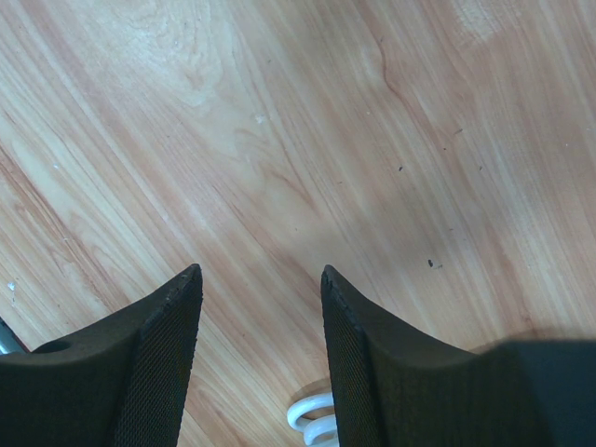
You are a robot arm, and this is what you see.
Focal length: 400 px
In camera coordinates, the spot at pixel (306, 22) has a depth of 181 mm.
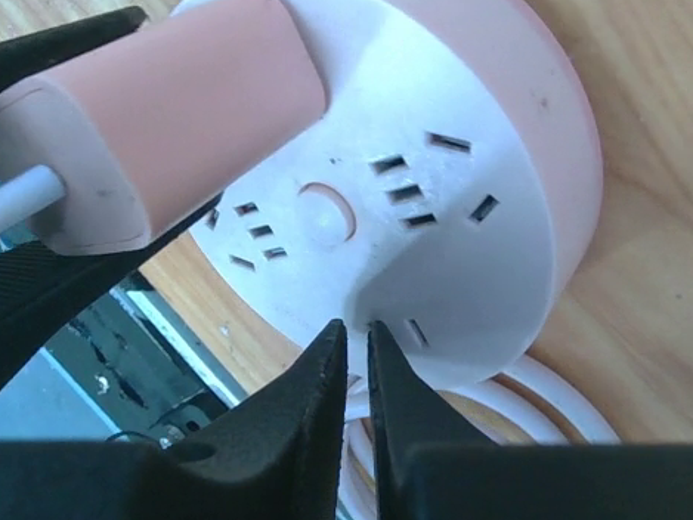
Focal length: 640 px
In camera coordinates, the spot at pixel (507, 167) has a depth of 105 mm.
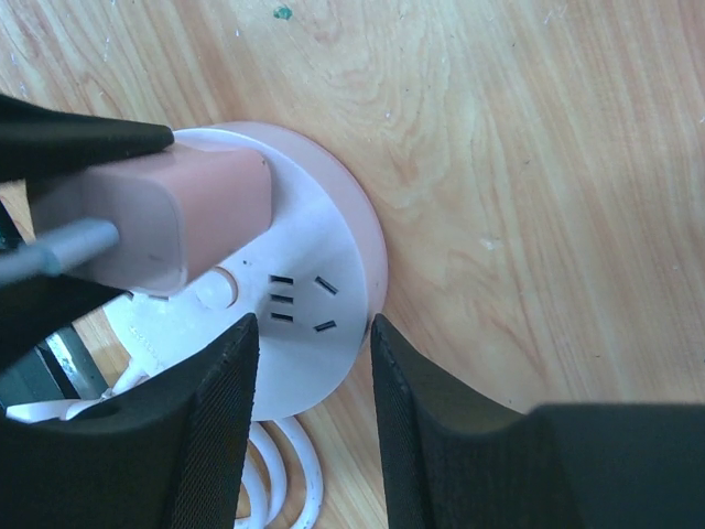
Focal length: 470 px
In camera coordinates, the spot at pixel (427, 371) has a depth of 96 mm.
